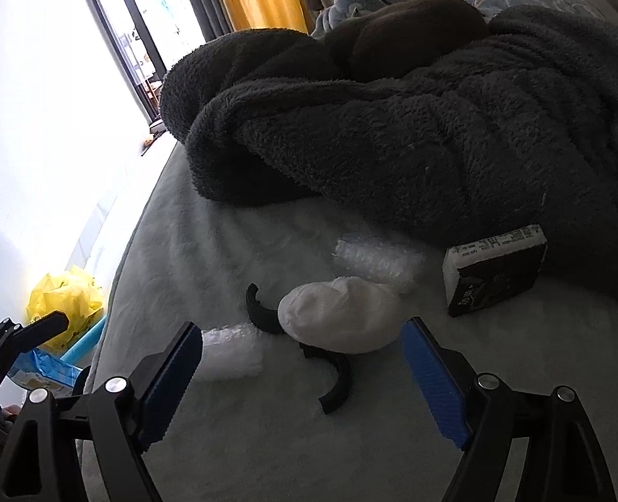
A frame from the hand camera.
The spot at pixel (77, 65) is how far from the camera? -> around 112.1cm
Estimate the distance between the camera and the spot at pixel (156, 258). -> around 29.3cm
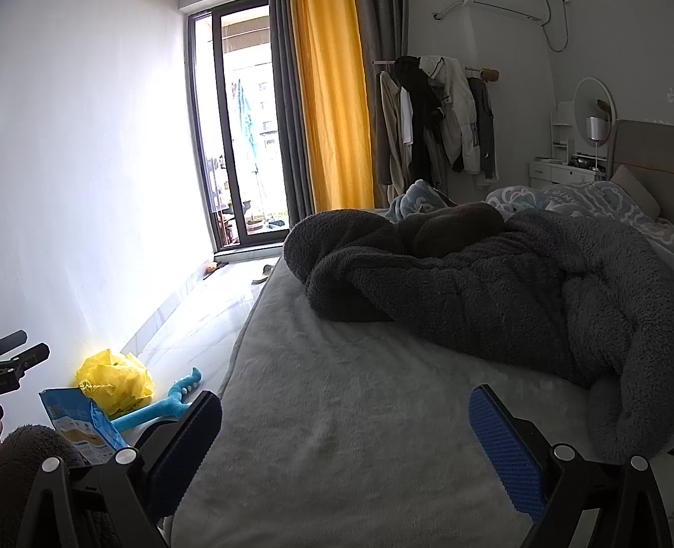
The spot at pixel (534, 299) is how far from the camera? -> around 38.7cm
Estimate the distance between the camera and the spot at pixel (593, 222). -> around 32.6cm
